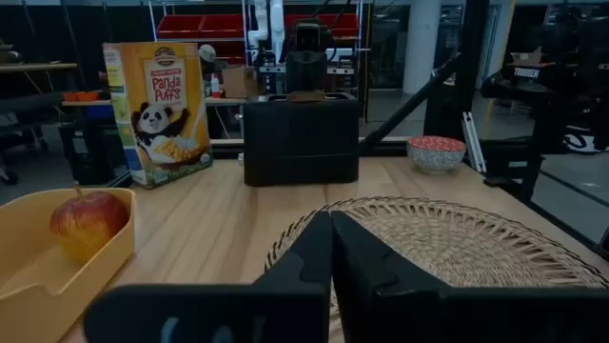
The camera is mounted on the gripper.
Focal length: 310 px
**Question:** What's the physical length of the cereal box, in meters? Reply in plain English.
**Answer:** close to 0.256 m

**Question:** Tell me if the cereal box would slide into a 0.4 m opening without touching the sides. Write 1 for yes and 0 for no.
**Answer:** 1

